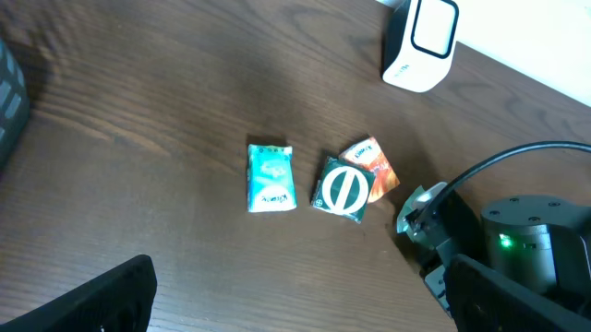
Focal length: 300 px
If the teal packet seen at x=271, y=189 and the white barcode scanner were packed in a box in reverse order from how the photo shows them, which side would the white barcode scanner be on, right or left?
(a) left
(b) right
(a)
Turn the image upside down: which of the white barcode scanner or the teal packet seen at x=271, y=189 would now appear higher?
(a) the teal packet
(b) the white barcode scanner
(a)
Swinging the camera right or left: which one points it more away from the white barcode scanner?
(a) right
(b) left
(b)
